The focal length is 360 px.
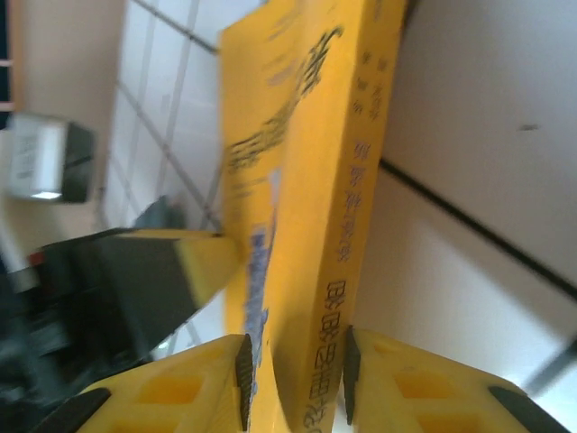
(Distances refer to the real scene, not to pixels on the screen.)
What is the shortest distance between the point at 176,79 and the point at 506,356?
301mm

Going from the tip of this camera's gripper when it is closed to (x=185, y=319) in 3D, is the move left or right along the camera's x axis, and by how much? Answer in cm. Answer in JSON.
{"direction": "left", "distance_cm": 5.1}

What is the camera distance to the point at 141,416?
0.191ft

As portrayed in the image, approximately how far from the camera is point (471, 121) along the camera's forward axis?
0.361ft

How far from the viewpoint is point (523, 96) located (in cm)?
9.9

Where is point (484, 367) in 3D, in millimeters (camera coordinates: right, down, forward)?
(61, 46, 109)

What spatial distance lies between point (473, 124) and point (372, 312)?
0.258 feet

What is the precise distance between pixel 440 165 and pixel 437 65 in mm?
34

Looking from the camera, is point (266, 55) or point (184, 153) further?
point (184, 153)

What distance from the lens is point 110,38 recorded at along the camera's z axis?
450 millimetres

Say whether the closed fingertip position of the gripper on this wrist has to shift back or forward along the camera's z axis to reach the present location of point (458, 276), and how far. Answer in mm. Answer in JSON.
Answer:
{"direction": "forward", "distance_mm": 22}

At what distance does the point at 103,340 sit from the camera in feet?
0.525

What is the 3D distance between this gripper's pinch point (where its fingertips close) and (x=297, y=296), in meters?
0.014

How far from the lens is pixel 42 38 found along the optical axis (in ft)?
1.390

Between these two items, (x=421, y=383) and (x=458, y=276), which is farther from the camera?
(x=458, y=276)

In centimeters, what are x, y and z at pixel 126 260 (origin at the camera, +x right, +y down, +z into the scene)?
(-7.4, 1.8, 16.3)

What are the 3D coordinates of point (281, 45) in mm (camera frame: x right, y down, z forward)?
(-3, -79, 161)

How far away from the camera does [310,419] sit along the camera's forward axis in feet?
0.304

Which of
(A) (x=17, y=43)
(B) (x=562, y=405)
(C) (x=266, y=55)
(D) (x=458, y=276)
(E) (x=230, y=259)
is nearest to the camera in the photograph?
(B) (x=562, y=405)

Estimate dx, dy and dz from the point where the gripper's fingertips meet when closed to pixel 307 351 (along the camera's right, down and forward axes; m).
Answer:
(0.003, -0.001, -0.003)

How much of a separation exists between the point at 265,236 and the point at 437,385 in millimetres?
116

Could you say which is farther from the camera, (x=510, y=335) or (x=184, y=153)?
(x=184, y=153)

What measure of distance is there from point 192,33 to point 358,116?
23.9cm

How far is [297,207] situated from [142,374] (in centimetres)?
5.5

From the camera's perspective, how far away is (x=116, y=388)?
0.213 ft

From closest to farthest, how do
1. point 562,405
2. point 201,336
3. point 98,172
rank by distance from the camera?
point 562,405, point 201,336, point 98,172

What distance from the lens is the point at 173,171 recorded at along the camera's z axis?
31.3cm
